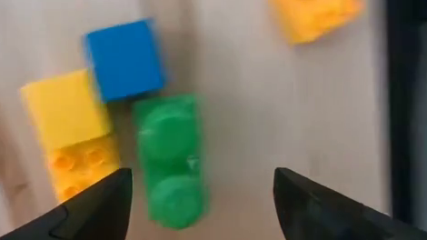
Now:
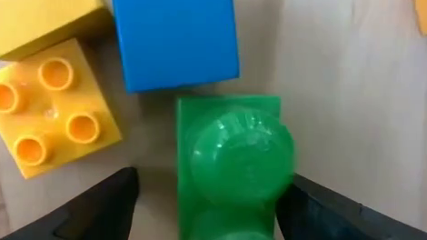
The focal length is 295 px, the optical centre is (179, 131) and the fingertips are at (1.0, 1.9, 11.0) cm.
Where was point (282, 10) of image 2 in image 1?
[197, 38]
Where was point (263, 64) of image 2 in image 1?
[189, 72]
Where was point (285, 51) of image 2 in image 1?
[202, 63]
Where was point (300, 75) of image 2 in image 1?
[213, 77]
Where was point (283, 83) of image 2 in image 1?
[203, 83]
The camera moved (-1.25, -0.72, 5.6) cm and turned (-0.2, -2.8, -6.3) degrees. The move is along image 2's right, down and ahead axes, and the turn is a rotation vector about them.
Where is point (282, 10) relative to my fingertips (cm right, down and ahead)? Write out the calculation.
In image 1: (197, 38)
Lens distortion: small
Corrected for the turn = (197, 38) rotated by (0.2, 2.8, 6.3) degrees = (222, 40)
Disparity in x = 222 − 282 = -60 px
Pixels from centre = 222 − 179 = 43 px
Depth = (focal length × move right − pixels from centre × move ahead) / disparity = (295 × (-1.25) − 43 × 5.6) / (-60) = (-368.75 − 240.8) / (-60) = -609.55 / (-60) = 10.2 cm
Right of the camera = (x − centre x) × depth / focal length = (282 − 179) × 10.2 / 295 = 3.6 cm
Down from the camera = (y − centre y) × depth / focal length = (10 − 131) × 10.2 / 295 = -4.2 cm
Offset = (right, down, depth) − fingertips = (3.6, -4.2, 10.2) − (1.0, 1.9, 11.0) = (2.6, -6.1, -0.8) cm
Would closing now pinch that exact spot? no
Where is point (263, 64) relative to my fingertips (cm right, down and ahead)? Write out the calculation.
In image 1: (189, 72)
Lens distortion: small
Corrected for the turn = (189, 72) rotated by (0.2, 2.8, 6.3) degrees = (210, 73)
Disparity in x = 210 − 263 = -53 px
Pixels from centre = 210 − 179 = 31 px
Depth = (focal length × move right − pixels from centre × move ahead) / disparity = (295 × (-1.25) − 31 × 5.6) / (-53) = (-368.75 − 173.6) / (-53) = -542.35 / (-53) = 10.2 cm
Right of the camera = (x − centre x) × depth / focal length = (263 − 179) × 10.2 / 295 = 2.9 cm
Down from the camera = (y − centre y) × depth / focal length = (64 − 131) × 10.2 / 295 = -2.3 cm
Offset = (right, down, depth) − fingertips = (2.9, -2.3, 10.2) − (1.0, 1.9, 11.0) = (1.9, -4.2, -0.8) cm
Would closing now pinch that exact spot? no
